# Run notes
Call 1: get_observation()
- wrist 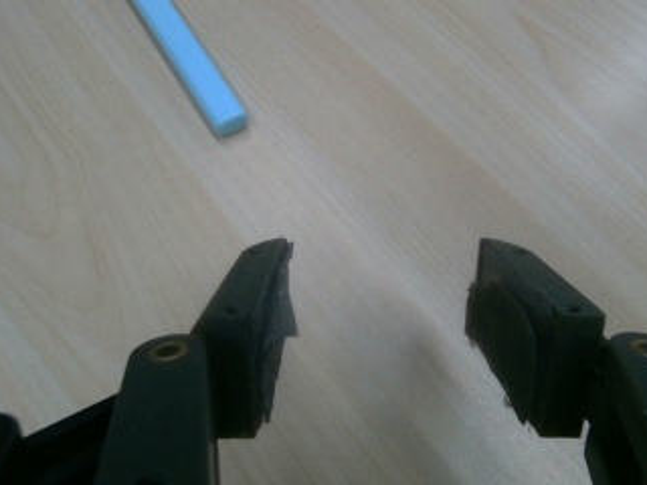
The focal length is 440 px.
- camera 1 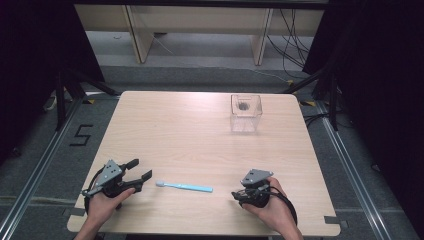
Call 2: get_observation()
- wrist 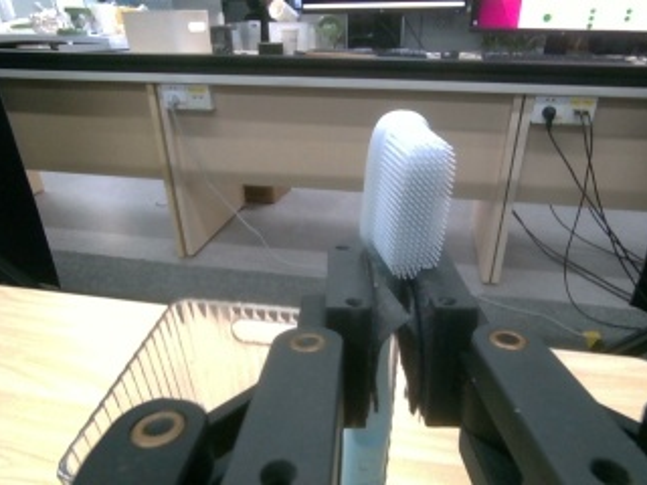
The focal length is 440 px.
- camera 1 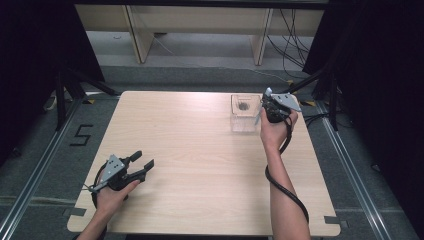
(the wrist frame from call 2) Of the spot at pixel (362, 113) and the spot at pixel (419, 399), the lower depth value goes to the spot at pixel (419, 399).
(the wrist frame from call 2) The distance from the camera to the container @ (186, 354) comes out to 21 cm.
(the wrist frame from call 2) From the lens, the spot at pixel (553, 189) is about 129 cm away.
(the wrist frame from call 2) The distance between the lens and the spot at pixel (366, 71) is 90 cm.
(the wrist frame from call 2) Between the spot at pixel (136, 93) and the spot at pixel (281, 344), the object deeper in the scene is the spot at pixel (136, 93).
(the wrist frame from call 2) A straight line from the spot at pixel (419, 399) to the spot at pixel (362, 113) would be 136 cm long.
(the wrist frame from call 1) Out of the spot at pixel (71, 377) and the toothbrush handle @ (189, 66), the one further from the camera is the toothbrush handle @ (189, 66).
